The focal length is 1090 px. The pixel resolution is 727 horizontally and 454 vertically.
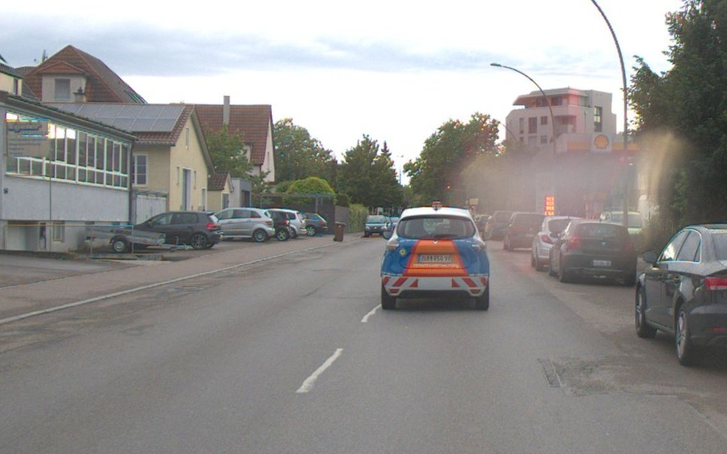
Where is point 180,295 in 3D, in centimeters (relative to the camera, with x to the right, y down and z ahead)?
(-341, 123, 2106)

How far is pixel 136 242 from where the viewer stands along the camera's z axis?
4137 centimetres

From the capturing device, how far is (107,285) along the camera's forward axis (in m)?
23.6

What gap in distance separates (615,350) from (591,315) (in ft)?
13.4

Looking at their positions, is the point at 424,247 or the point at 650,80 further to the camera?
the point at 650,80

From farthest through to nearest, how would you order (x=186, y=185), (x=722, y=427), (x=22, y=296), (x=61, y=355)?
(x=186, y=185), (x=22, y=296), (x=61, y=355), (x=722, y=427)

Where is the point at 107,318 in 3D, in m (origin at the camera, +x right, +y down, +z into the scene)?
(-3.73, 1.28, 16.57)

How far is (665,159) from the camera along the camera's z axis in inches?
990

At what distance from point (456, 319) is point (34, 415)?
7.45 meters

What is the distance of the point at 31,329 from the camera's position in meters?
15.4

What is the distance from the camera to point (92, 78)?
75.8 m

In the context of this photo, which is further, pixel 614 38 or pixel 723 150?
pixel 614 38

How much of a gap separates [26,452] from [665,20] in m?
21.1

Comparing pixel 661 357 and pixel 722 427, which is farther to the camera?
pixel 661 357

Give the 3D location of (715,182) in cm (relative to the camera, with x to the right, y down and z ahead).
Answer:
(844, -103, 2552)

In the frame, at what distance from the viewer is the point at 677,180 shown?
3010 cm

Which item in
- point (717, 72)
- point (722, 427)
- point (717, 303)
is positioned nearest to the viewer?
point (722, 427)

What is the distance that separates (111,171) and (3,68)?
20.1 m

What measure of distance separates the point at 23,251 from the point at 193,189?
27494 mm

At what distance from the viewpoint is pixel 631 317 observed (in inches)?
620

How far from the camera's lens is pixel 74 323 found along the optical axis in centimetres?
1594

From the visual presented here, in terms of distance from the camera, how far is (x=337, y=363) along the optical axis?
11.0 meters

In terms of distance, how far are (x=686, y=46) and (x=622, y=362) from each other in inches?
612
